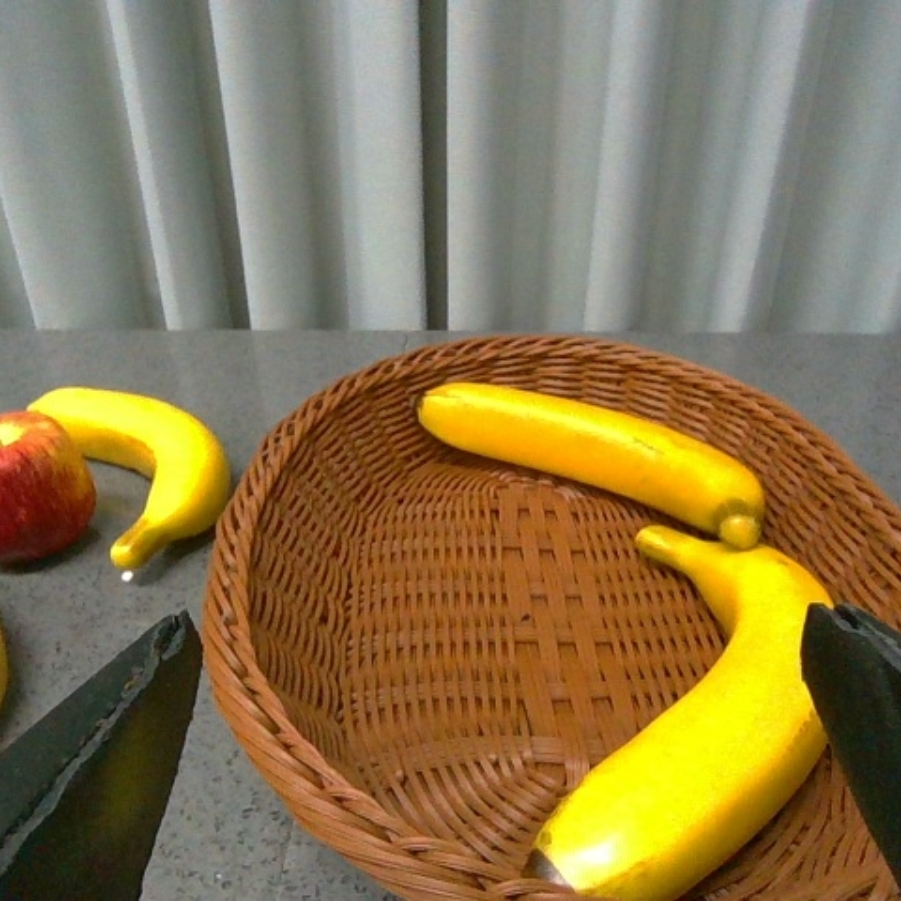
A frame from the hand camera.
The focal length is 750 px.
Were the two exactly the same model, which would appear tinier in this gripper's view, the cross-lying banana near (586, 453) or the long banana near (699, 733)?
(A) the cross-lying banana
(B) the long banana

(A) the cross-lying banana

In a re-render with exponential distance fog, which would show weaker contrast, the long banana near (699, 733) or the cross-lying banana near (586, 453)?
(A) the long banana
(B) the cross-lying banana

(B) the cross-lying banana

